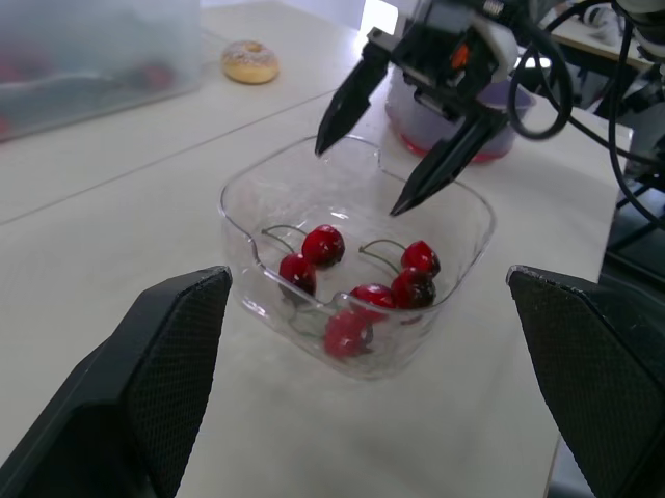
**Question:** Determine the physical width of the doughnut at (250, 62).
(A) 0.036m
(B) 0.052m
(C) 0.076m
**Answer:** (C) 0.076m

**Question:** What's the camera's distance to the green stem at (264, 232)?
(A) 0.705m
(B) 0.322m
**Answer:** (B) 0.322m

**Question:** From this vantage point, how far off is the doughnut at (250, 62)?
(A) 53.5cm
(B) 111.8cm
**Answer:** (A) 53.5cm

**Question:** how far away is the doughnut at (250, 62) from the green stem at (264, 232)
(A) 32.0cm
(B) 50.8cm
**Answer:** (A) 32.0cm

